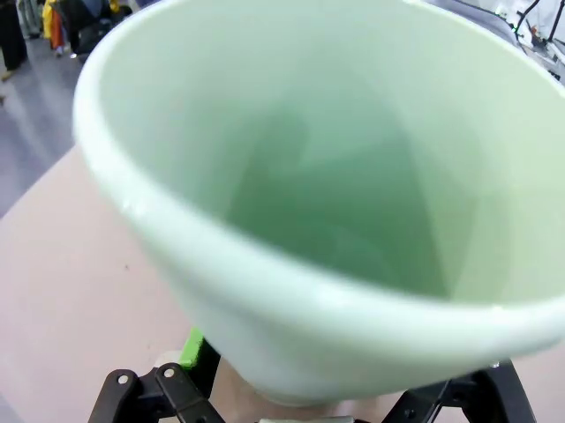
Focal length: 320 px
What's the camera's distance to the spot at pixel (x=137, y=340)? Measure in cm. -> 16.4 centimetres
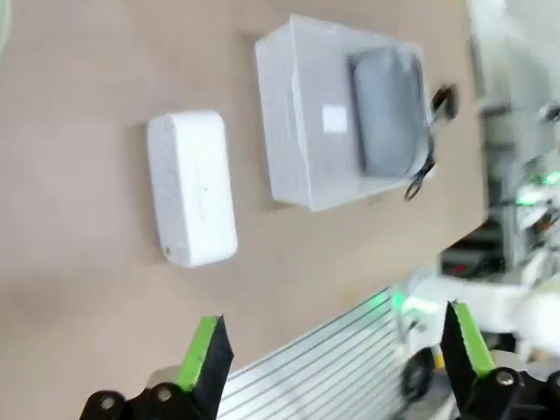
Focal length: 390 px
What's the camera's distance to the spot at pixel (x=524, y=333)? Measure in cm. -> 67.2 centimetres
